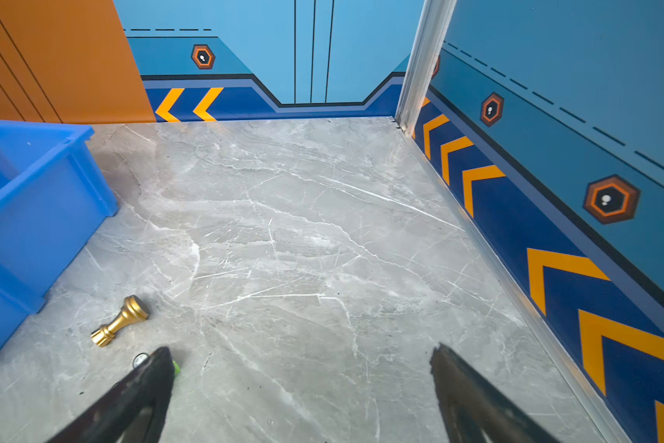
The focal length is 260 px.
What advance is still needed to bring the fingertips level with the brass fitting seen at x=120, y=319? 12.5 cm
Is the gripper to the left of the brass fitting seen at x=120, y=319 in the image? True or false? false
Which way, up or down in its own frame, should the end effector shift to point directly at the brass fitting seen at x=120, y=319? down
